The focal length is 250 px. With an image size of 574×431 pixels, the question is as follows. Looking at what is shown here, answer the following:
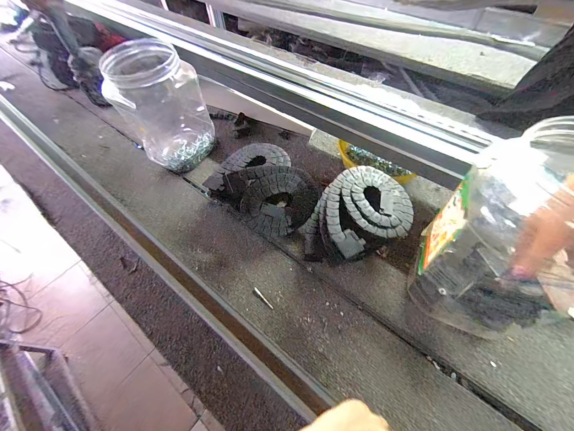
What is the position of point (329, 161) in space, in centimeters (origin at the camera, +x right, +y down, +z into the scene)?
(10.3, -13.1, 61.1)

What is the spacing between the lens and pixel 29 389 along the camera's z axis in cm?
116.8

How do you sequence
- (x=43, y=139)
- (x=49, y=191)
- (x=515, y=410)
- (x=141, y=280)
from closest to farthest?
(x=515, y=410) < (x=141, y=280) < (x=43, y=139) < (x=49, y=191)

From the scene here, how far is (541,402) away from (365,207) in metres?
0.36

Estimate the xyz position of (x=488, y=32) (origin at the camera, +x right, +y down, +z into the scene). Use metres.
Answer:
(1.027, -0.929, 1.284)

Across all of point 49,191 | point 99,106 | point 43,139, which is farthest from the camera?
point 99,106

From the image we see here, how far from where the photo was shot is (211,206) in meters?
0.56

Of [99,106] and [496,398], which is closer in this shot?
[496,398]

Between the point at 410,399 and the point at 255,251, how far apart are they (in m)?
0.33

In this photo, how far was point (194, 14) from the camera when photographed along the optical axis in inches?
82.50

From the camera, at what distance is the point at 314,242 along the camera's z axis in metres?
0.47

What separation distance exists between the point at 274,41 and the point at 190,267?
2084mm

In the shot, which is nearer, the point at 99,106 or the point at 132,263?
the point at 132,263

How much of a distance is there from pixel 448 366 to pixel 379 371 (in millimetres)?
104

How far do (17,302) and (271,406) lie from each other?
249.7cm

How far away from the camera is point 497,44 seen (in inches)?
47.02

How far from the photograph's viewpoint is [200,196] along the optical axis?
58.0cm

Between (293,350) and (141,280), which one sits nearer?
(293,350)

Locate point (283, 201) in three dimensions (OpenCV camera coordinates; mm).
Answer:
(-6, -26, 469)

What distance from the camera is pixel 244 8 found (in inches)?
69.94

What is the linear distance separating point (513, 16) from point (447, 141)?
134.5 centimetres

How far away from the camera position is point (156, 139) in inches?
25.90

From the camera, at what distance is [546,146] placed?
0.947 feet
